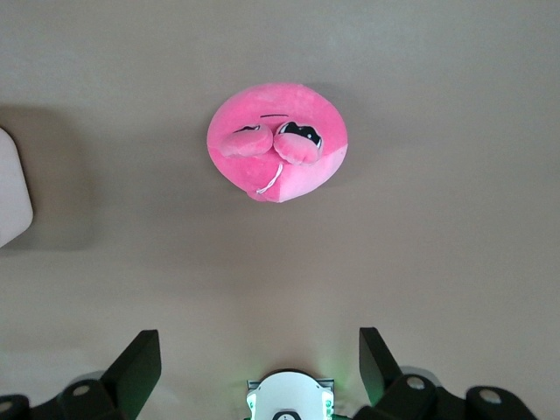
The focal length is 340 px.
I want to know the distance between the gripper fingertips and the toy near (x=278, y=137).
Around 252 millimetres, I'd say.
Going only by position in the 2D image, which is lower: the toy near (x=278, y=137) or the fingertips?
In the 2D image, the fingertips appear lower than the toy near (x=278, y=137).
